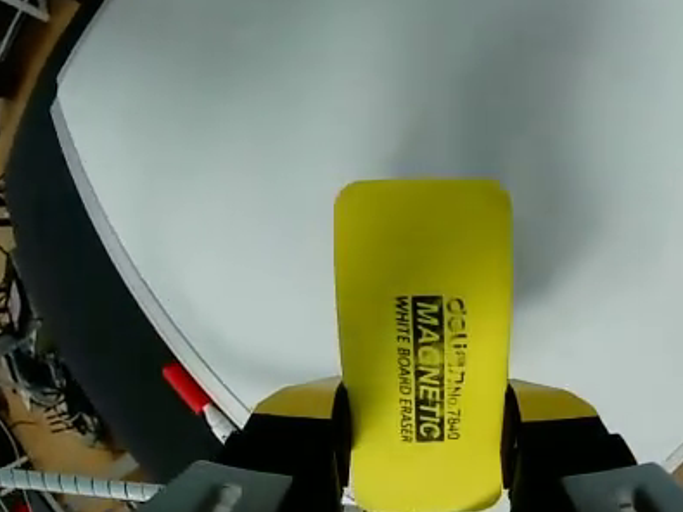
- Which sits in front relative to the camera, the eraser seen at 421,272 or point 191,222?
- The eraser seen at 421,272
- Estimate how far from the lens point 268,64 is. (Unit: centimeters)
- 18.1 cm
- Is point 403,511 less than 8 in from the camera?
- Yep
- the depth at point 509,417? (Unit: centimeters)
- 8.3 cm
